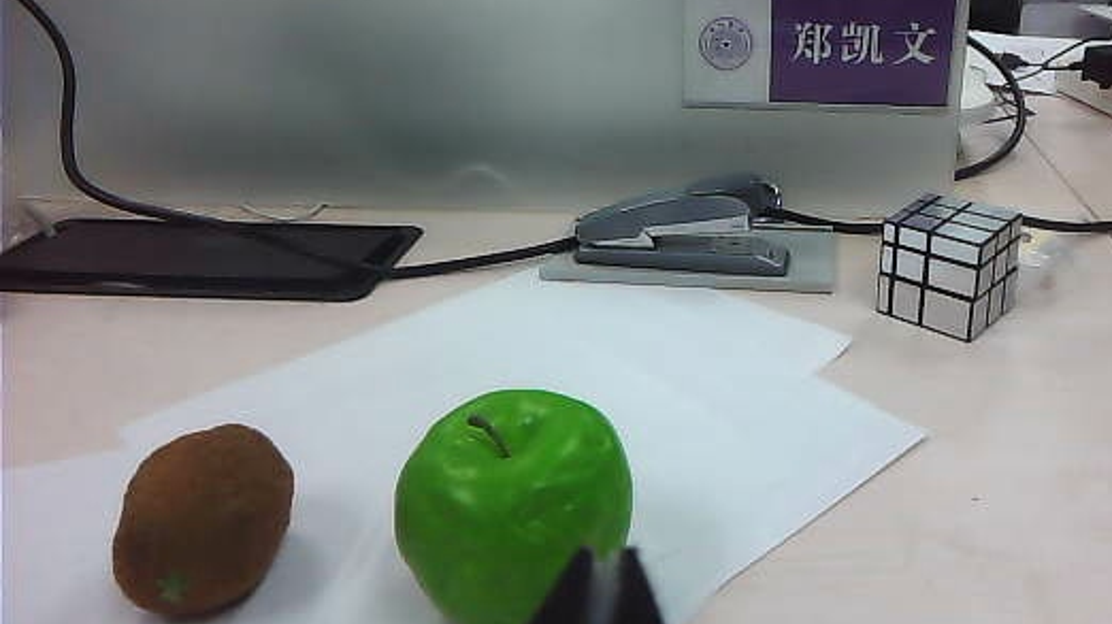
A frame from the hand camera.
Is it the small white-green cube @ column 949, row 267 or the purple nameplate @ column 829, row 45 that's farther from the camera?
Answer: I think the purple nameplate.
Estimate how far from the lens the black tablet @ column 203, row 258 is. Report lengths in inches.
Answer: 24 inches or so.
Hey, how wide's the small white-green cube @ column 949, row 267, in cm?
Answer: I'd put it at 8 centimeters.
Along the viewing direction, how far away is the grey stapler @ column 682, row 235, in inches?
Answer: 24 inches from the camera.
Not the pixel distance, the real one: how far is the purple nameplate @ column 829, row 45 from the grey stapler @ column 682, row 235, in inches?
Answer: I'd say 6 inches.
